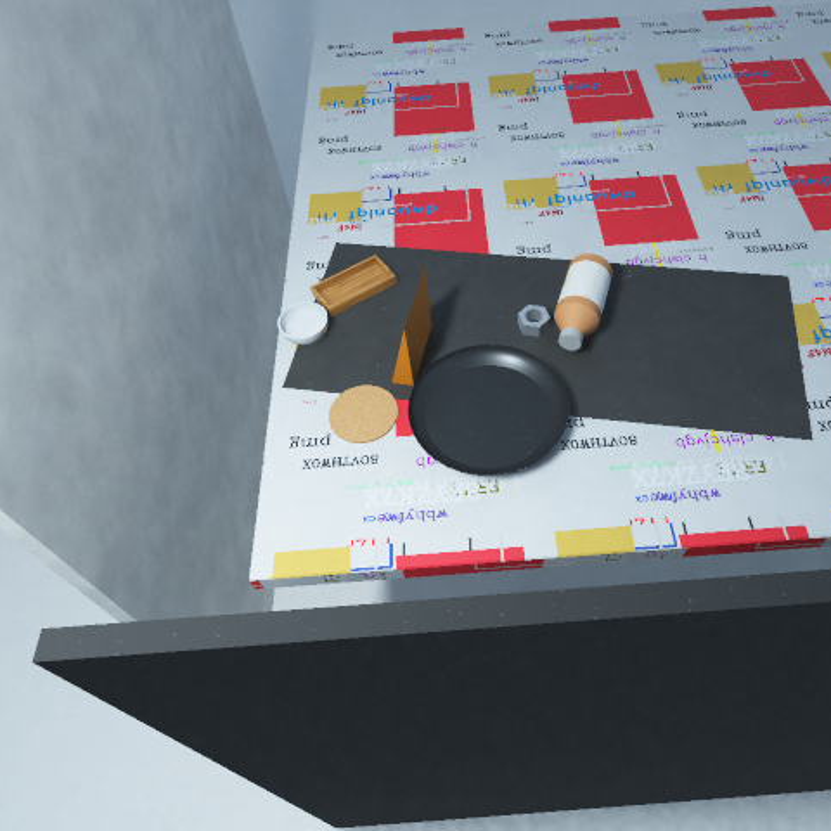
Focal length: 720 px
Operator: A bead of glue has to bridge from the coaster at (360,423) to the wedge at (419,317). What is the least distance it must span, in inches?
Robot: 0.6
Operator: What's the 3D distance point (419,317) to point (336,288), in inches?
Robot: 7.4
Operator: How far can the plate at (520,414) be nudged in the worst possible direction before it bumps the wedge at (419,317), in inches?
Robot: 0.4
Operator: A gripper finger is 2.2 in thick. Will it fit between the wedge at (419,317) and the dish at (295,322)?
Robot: Yes.
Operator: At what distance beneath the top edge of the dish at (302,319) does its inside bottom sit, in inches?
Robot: 0.7
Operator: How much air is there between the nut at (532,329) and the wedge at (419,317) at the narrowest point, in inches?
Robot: 4.7
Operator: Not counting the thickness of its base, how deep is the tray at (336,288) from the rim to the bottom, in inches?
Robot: 0.4
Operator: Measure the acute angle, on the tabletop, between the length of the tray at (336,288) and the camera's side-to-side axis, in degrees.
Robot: 33
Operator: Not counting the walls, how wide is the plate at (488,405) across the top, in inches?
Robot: 7.8
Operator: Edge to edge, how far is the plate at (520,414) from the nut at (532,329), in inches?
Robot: 1.7
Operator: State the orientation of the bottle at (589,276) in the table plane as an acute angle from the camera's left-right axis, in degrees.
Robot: 71
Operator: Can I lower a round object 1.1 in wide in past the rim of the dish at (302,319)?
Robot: Yes.
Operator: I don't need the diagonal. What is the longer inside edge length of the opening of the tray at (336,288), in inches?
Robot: 4.0
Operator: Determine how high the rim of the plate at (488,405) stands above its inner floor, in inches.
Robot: 0.7
